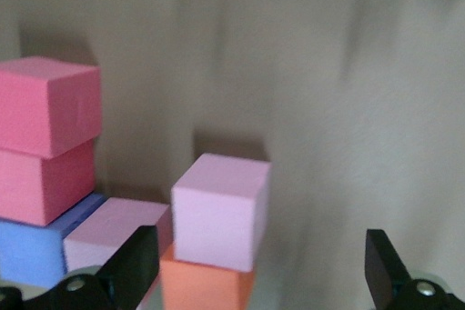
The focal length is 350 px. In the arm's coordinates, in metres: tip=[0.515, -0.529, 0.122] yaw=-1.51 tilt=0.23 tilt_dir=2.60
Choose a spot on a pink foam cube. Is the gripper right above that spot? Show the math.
Pink foam cube: pixel (34, 189)
Where the gripper would land: (293, 145)
Error right in the image: about -0.194 m
Error up in the image: about -0.021 m
Image right, in the arm's axes = (cos(yaw), sin(yaw)) = (cos(-1.51), sin(-1.51)) = (0.061, -0.998)
Image up, in the arm's axes = (-sin(yaw), cos(yaw)) = (0.998, 0.061)
Move = error right * image right + error up * image up = -0.194 * (0.061, -0.998) + (-0.021) * (0.998, 0.061) = (-0.033, 0.192) m
New position = tip + move = (0.515, -0.529) + (-0.033, 0.192) = (0.482, -0.337) m
Distance to move = sqrt((-0.033)^2 + 0.192^2) = 0.195 m
Lined up (within 0.02 m)? 0.195 >= 0.02, so no
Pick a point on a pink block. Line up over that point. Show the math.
Pink block: pixel (220, 196)
Where the gripper would land: (293, 145)
Error right in the image: about -0.044 m
Error up in the image: about -0.016 m
Image right, in the arm's axes = (cos(yaw), sin(yaw)) = (cos(-1.51), sin(-1.51)) = (0.061, -0.998)
Image up, in the arm's axes = (-sin(yaw), cos(yaw)) = (0.998, 0.061)
Move = error right * image right + error up * image up = -0.044 * (0.061, -0.998) + (-0.016) * (0.998, 0.061) = (-0.019, 0.043) m
New position = tip + move = (0.515, -0.529) + (-0.019, 0.043) = (0.496, -0.486) m
Distance to move = sqrt((-0.019)^2 + 0.043^2) = 0.047 m
Lined up already (within 0.02 m)? 0.047 >= 0.02, so no
